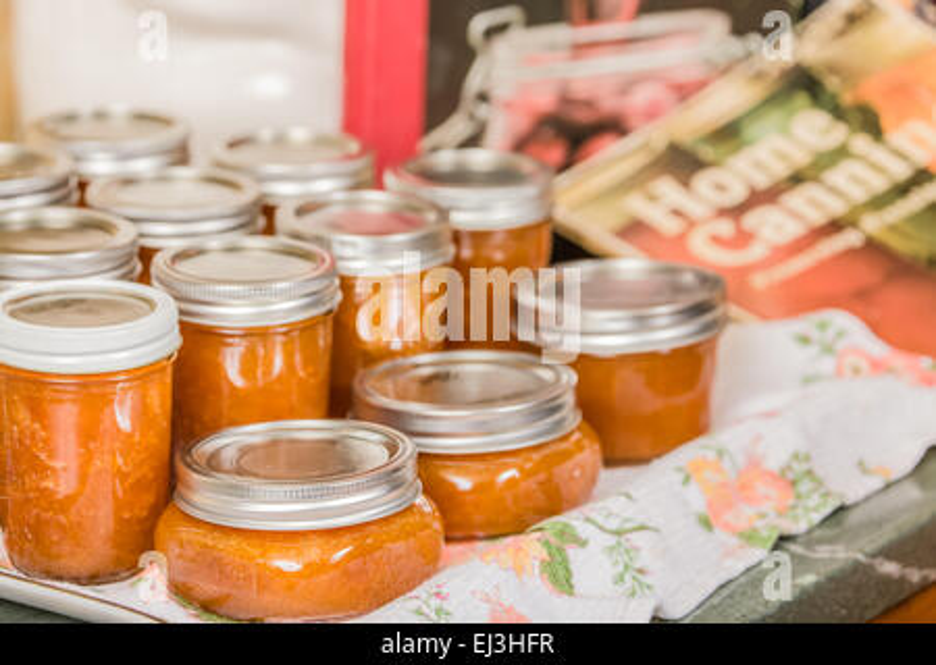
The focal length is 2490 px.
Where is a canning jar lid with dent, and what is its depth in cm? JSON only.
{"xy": [298, 474], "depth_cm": 75.4}
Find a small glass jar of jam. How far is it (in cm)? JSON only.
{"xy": [298, 520], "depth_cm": 73.3}
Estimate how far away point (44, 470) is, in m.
0.745
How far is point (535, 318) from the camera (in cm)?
89.6
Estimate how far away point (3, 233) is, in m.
0.825
